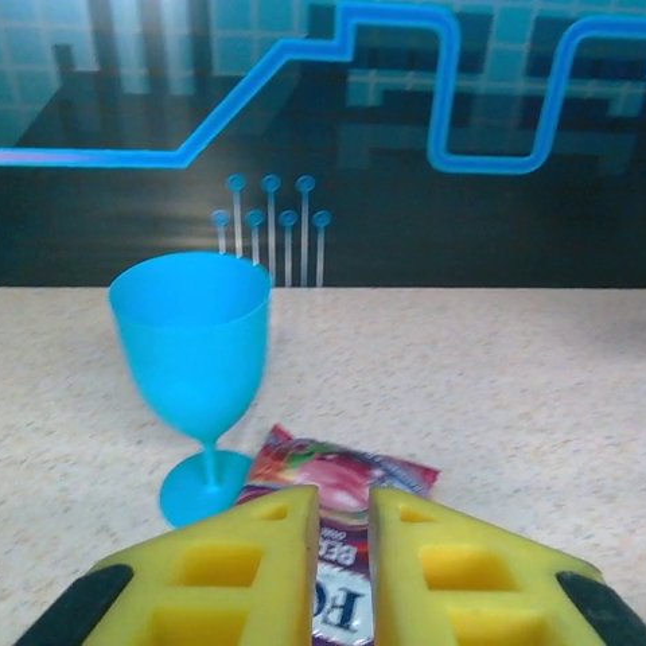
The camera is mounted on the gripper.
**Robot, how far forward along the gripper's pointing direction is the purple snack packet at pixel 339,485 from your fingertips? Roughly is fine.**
7 inches

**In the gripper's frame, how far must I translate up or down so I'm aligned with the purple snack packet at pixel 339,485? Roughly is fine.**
down 7 inches

